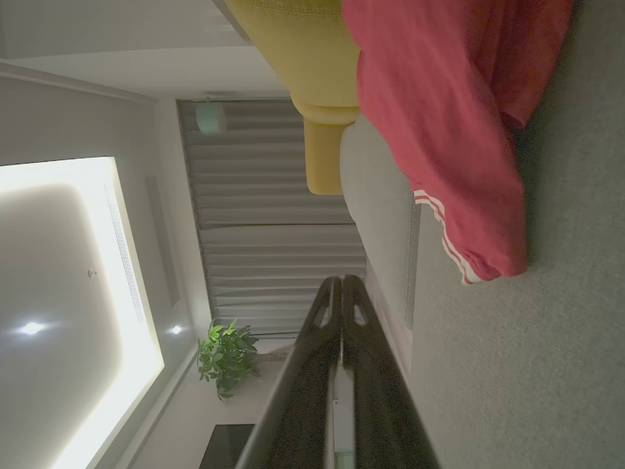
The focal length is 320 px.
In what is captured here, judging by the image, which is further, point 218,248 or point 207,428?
point 218,248

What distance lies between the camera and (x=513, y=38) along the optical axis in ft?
0.51

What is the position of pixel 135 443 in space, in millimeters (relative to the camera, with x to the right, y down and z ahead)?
(-1661, 1954, 2928)

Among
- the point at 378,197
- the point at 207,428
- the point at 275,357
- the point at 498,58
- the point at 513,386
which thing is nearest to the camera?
the point at 498,58

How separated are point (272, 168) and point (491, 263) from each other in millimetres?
3874

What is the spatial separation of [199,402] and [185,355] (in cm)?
105.6

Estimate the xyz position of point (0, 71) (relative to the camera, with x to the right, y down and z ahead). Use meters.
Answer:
(-1.763, -0.919, 1.922)

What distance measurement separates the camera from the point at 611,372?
0.12 meters

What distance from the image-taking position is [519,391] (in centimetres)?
18.1

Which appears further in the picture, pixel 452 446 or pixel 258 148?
pixel 258 148

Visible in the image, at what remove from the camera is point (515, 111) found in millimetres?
156

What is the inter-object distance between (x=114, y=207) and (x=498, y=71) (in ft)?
10.92

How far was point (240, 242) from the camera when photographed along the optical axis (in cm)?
417.5

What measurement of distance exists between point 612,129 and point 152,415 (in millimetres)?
4090

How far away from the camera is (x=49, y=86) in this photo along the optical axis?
7.956 ft

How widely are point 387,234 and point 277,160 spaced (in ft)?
10.94

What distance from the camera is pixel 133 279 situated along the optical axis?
124.65 inches

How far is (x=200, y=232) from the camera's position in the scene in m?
4.18

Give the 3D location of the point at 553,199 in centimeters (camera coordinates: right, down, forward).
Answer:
(12.7, -1.9, 16.0)

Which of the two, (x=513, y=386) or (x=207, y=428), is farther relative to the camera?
(x=207, y=428)

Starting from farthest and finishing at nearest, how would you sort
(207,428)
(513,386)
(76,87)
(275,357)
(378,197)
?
1. (275,357)
2. (207,428)
3. (76,87)
4. (378,197)
5. (513,386)

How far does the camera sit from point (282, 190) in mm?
3985

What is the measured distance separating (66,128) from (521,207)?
320.8 centimetres
